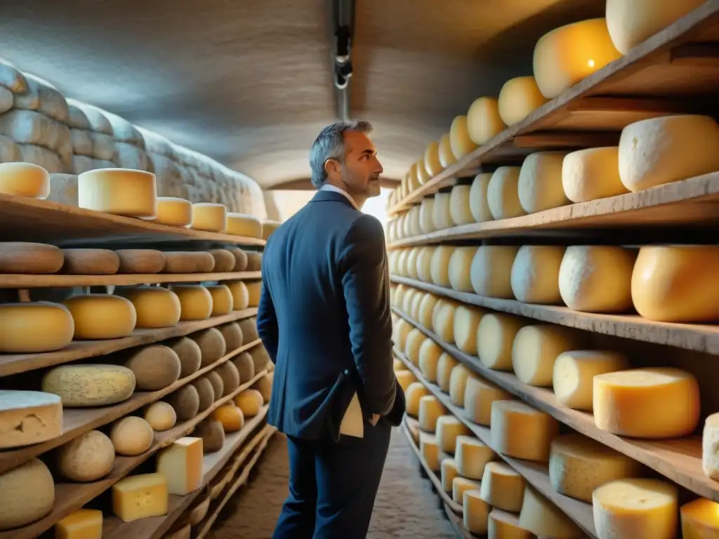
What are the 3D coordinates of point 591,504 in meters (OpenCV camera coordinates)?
(0.64, 0.65, 1.75)

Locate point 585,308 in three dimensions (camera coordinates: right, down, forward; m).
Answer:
(0.61, 0.10, 1.69)

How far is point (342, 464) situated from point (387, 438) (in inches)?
6.5

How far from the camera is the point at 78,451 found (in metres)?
1.90

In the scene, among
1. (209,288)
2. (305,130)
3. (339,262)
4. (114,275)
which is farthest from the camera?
(305,130)

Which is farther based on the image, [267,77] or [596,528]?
[267,77]

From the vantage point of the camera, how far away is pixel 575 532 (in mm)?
1923

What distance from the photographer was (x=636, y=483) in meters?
1.57

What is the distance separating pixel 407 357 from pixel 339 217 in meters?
2.68

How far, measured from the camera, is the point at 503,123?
236cm

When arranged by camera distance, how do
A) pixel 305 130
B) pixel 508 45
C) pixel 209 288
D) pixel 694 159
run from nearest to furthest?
pixel 694 159
pixel 508 45
pixel 209 288
pixel 305 130

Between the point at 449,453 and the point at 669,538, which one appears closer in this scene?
the point at 669,538

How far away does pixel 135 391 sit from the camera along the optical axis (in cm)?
234

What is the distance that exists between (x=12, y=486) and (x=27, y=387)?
610 millimetres

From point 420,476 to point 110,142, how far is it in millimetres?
2617

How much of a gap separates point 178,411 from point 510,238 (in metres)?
1.63

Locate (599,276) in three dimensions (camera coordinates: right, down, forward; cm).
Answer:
(63, 2, 166)

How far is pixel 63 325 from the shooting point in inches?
73.5

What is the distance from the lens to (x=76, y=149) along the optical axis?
296cm

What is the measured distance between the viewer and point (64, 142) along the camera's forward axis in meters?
2.83

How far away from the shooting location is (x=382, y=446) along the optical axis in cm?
187

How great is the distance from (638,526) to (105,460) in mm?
1501

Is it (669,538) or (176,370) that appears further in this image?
(176,370)
